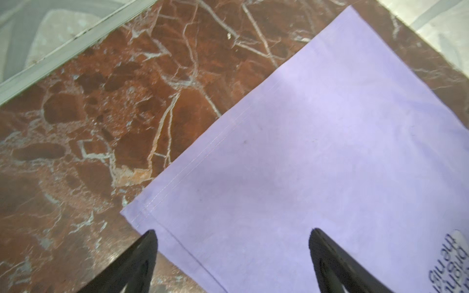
Work out how far left or right the lavender cloth t-shirt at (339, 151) is from the claw. Give it in centimeters. Leave out the unit. Positive means right.

14.2

find the forward offset of the lavender cloth t-shirt from the fingertips along the tool axis
Give it in centimeters. Leave out the unit.

12.8

